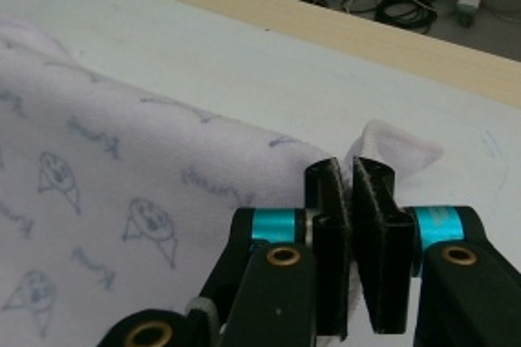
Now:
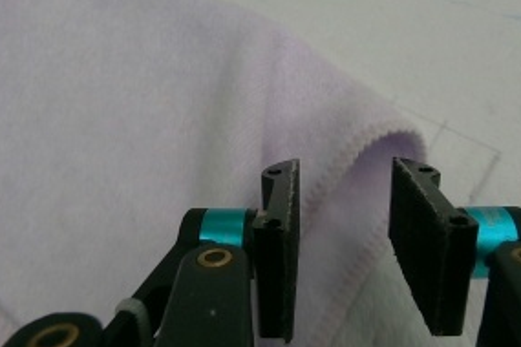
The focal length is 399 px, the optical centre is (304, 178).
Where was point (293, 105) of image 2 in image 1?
out of view
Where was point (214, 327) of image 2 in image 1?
on the gripper
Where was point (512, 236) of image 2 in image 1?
on the gripper
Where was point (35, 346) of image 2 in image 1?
on the gripper
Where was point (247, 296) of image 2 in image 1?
on the gripper
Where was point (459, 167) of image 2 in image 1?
out of view
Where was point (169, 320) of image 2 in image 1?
on the gripper
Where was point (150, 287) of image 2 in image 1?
on the gripper
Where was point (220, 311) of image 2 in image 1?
on the gripper
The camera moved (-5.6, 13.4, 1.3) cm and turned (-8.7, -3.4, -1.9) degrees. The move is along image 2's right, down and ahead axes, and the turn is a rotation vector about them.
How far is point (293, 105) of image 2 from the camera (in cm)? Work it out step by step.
Match in image 1: out of view, so can't triangulate
Depth ≈ 12.5 cm
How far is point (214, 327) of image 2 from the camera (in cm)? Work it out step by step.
Match in image 1: it moves with the camera, so can't triangulate
Depth ≈ 5.5 cm
